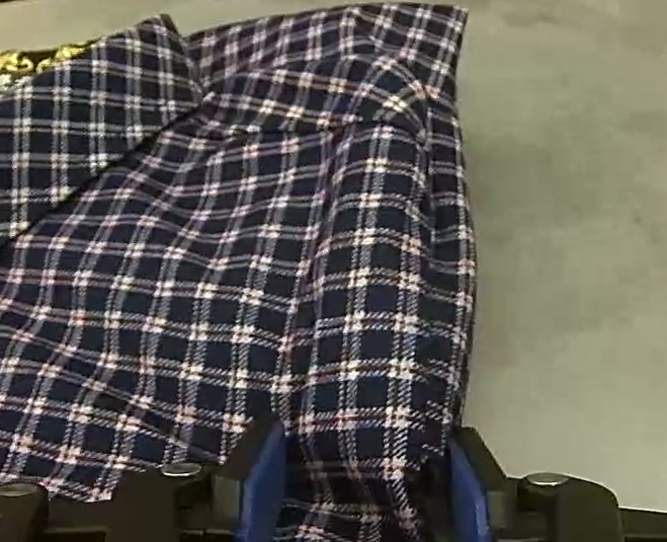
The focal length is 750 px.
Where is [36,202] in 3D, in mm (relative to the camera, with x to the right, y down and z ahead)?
(-98, -23, 235)

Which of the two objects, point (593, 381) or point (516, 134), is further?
point (516, 134)

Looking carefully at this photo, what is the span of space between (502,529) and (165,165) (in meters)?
0.189

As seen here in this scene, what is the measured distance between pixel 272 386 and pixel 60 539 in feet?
0.281

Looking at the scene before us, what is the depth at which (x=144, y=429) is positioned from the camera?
164mm

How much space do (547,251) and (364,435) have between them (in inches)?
3.65

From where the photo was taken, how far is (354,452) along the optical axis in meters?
0.140

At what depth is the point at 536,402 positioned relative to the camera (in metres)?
0.167

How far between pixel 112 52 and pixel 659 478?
0.219 meters

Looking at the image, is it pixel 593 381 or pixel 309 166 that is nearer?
pixel 593 381

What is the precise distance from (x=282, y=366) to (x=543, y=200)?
0.103 m

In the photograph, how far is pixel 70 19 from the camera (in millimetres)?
390

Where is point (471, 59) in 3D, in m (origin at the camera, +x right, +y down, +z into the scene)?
(0.056, -0.088, 0.301)

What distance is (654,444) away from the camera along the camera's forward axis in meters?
0.154

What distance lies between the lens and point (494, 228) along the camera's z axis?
0.708 ft

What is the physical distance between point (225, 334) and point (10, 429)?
2.25 inches

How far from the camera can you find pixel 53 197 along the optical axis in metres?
0.235

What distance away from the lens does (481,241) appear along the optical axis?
0.212 m

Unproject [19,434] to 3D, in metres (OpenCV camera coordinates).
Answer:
(-0.073, 0.037, 0.162)

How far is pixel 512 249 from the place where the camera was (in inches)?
8.18
